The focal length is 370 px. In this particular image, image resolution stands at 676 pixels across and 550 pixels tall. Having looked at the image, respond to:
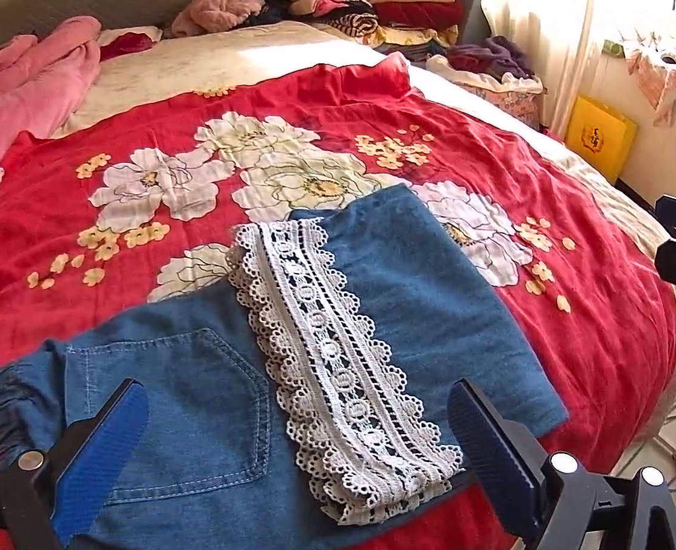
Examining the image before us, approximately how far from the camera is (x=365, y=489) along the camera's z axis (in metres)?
0.15

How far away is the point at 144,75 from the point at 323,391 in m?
1.05

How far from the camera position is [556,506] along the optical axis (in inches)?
2.06

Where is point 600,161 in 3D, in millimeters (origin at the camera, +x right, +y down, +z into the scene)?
(1171, -494, 1283)

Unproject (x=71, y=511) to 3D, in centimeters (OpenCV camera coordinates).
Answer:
(-5.5, 5.1, 5.1)

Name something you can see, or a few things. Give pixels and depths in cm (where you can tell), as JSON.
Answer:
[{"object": "white lace strip", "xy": [338, 357]}, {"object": "pants", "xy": [200, 411], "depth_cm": 18.7}, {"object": "red floral sheet", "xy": [55, 236], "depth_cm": 29.9}]

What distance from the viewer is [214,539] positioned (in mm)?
134

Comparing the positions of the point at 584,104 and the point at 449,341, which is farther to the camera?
the point at 584,104

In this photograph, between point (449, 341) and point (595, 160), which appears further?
point (595, 160)

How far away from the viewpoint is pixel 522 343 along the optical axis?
232 mm

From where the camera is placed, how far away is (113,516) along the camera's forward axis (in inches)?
4.68

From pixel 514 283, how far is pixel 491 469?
23.9cm

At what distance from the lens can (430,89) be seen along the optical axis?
2.190ft

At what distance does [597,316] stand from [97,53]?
1650 millimetres

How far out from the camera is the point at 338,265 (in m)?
0.26

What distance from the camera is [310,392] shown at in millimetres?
198

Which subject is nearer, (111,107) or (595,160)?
(111,107)

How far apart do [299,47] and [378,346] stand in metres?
1.05
